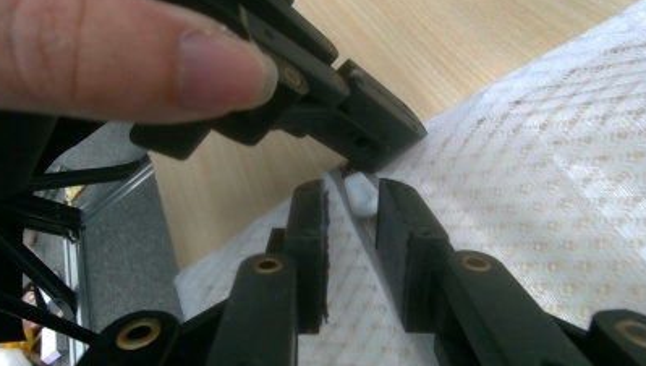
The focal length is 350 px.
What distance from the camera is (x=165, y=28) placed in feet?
0.212

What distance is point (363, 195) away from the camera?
0.113 m

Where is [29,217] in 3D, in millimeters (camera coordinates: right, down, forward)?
(-937, 111, 1108)

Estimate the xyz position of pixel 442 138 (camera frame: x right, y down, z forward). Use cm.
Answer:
(4.5, -1.7, 13.3)

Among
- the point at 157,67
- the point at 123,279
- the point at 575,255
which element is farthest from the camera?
the point at 123,279

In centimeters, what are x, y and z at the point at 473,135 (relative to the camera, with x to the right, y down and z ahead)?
(5.5, -1.7, 12.9)

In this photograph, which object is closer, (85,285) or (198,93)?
(198,93)

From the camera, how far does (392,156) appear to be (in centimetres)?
13.1

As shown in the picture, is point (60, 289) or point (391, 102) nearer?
point (391, 102)

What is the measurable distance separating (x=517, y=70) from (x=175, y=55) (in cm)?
12.1

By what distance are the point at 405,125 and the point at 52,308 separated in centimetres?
140.4

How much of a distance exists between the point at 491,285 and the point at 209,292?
11.7 centimetres

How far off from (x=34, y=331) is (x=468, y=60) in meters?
1.457

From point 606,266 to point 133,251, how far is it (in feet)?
4.043

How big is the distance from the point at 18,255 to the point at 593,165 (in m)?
1.344

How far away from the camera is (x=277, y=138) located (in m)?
0.171

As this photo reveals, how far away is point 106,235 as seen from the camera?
1189mm

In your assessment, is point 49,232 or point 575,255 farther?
point 49,232

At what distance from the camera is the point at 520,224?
0.114m

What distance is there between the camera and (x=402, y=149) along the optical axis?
12.9 cm

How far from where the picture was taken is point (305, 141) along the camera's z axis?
164mm

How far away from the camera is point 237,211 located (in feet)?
0.545

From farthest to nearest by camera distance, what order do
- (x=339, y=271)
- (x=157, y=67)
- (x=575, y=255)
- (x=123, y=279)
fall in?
(x=123, y=279) > (x=339, y=271) > (x=575, y=255) > (x=157, y=67)
